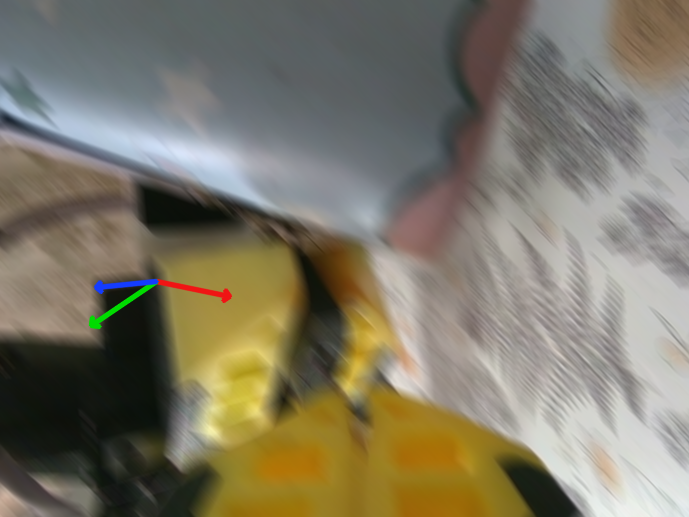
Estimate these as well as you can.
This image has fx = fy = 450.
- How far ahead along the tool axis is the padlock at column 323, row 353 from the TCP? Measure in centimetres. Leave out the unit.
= 1.6
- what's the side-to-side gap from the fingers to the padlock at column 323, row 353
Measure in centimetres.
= 0.8 left
